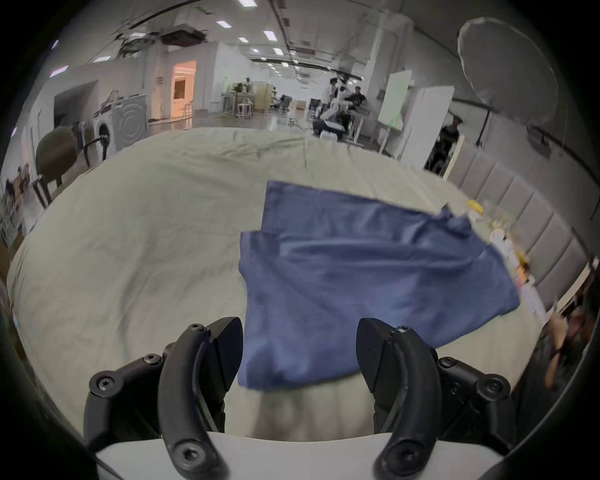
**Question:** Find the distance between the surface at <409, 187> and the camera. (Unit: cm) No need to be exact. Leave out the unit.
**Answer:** 53

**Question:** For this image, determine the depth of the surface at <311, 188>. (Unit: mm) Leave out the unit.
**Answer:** 344

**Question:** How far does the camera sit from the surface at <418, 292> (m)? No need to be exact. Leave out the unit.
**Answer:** 0.19

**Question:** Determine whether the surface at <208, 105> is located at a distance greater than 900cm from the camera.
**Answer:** No

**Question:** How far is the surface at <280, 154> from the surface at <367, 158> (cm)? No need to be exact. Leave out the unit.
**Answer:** 40

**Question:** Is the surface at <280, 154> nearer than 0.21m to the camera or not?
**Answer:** No

